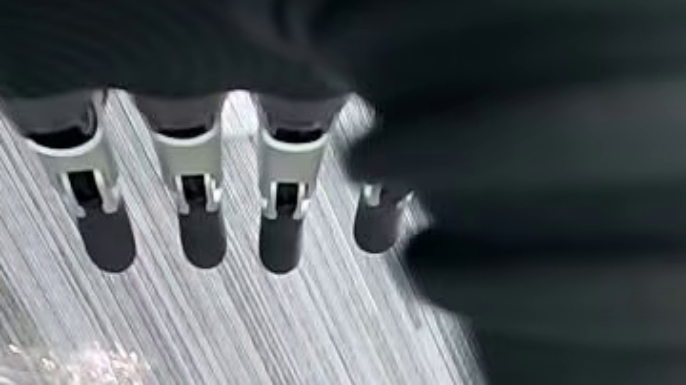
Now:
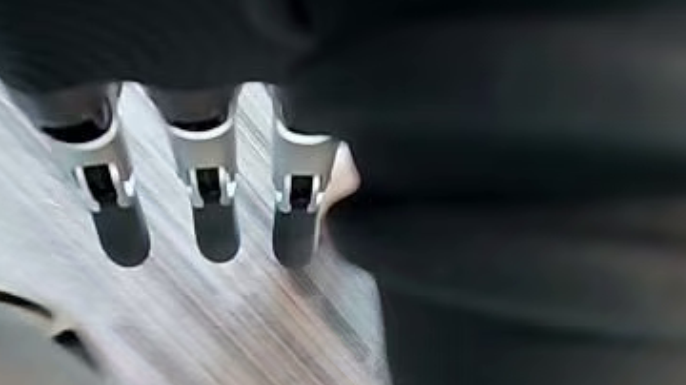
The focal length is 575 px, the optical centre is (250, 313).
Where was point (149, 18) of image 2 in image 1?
on the gripper
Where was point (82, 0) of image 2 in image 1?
on the gripper
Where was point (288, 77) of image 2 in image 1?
on the gripper
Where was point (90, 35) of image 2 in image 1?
on the gripper
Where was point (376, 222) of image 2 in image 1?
on the gripper
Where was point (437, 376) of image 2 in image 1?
on the gripper
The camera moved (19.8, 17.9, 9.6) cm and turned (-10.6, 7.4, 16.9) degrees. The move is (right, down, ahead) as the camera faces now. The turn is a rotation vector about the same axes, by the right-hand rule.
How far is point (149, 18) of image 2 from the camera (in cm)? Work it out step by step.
Match in image 1: it moves with the camera, so can't triangulate
Depth by eye: about 7.2 cm
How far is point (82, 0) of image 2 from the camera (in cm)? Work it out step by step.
Match in image 1: it moves with the camera, so can't triangulate
Depth by eye: about 7.1 cm
